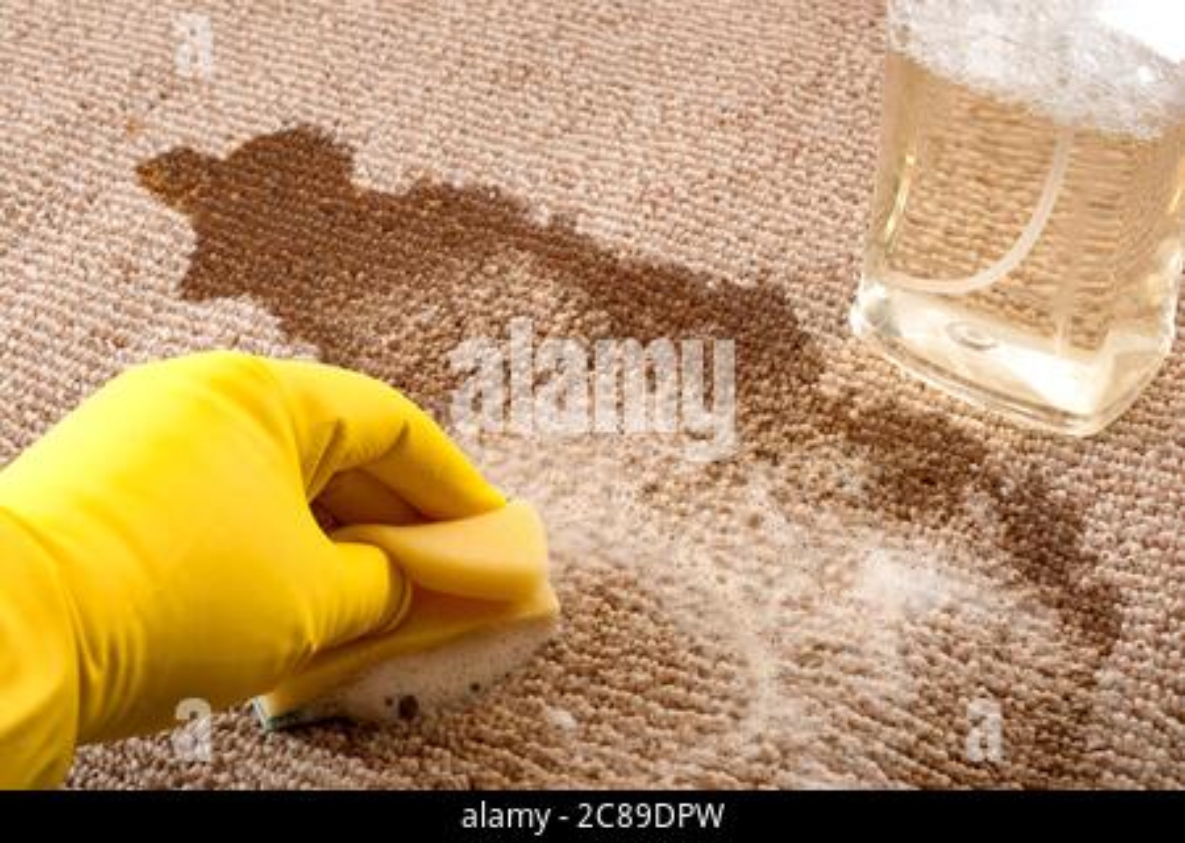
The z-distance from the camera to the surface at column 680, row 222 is 82.4 cm.
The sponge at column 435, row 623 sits 70.0 cm from the camera.
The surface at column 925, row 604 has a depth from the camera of 72.2 cm.
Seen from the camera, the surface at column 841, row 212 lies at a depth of 82.6 cm.
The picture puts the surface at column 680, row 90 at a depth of 87.0 cm.
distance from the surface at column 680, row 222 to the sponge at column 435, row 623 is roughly 18.5 cm
